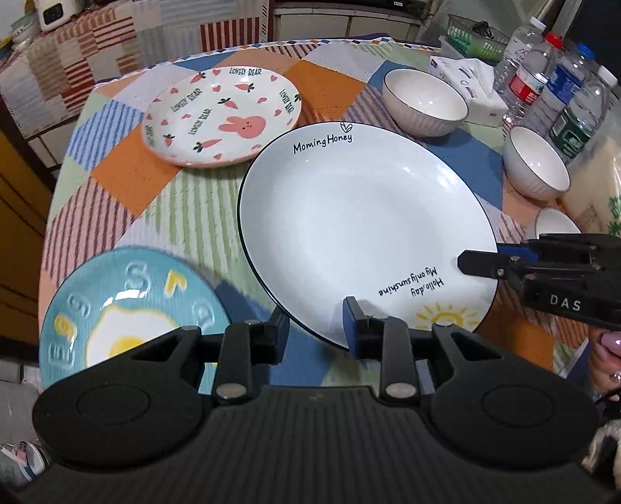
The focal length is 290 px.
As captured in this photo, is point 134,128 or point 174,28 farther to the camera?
point 174,28

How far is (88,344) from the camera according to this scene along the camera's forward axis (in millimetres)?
190

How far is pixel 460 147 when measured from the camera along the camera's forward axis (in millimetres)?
362

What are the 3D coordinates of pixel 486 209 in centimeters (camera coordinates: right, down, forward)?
(21.3, -3.6, 31.3)

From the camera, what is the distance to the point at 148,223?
10.33 inches

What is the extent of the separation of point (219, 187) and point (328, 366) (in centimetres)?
20.6

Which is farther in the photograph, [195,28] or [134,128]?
[195,28]

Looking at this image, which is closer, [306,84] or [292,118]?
[292,118]

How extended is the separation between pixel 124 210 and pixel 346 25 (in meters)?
1.282

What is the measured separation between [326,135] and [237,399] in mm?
190

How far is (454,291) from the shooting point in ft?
0.617

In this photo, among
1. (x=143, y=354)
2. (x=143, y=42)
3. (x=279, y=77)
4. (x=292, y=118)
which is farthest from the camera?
(x=143, y=42)

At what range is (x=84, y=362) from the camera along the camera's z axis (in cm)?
18.1

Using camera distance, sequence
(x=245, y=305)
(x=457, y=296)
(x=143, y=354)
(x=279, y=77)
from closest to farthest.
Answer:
(x=143, y=354) → (x=457, y=296) → (x=245, y=305) → (x=279, y=77)

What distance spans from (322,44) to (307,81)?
0.521ft

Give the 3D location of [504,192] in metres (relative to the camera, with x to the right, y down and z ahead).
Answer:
(0.262, -0.063, 0.332)

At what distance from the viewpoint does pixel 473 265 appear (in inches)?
7.48

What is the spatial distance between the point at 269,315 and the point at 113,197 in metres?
0.226

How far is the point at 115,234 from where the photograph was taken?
9.92 inches

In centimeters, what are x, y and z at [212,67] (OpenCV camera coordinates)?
(-17.1, -28.8, 40.3)

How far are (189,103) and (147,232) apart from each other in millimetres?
195

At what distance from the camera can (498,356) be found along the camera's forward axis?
0.223 ft

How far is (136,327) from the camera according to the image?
0.680ft
